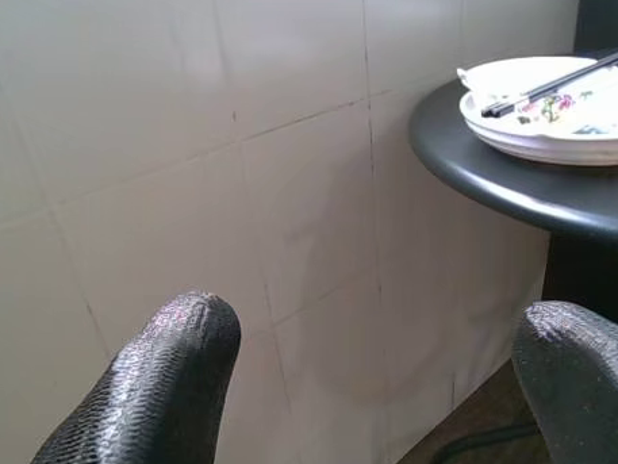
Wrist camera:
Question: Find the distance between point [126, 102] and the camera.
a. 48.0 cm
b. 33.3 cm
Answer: a

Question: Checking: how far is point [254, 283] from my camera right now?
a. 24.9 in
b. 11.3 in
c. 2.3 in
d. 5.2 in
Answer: a

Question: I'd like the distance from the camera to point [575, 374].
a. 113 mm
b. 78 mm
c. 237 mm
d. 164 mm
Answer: b

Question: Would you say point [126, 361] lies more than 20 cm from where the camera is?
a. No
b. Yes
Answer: a

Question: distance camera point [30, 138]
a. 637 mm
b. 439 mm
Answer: b

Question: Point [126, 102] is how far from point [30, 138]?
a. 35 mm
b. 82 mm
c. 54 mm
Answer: b

